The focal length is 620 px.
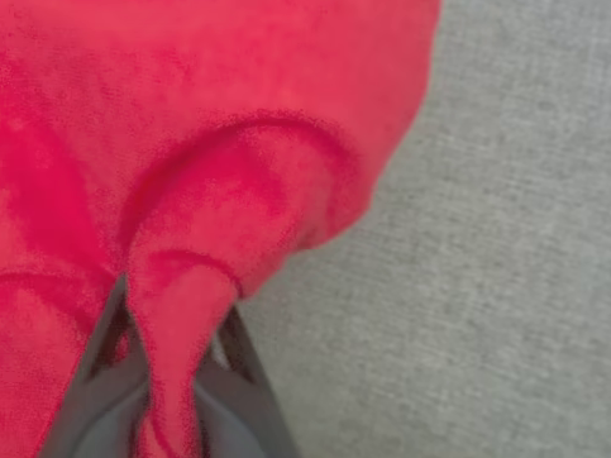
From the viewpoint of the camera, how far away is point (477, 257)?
0.152 m

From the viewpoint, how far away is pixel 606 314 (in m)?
0.149

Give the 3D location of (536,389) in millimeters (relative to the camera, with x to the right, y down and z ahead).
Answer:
(48, 34, 143)

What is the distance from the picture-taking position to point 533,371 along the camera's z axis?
0.473 ft

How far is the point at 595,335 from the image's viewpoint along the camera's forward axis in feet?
0.484

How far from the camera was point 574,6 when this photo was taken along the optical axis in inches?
7.00

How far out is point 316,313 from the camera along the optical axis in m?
0.145

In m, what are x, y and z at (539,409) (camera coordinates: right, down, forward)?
(0.048, 0.038, 0.142)

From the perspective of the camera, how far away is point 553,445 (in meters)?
0.139

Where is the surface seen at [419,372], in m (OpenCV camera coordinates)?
(0.024, 0.031, 0.142)

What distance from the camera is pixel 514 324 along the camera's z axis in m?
0.147

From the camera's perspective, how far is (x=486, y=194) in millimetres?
157
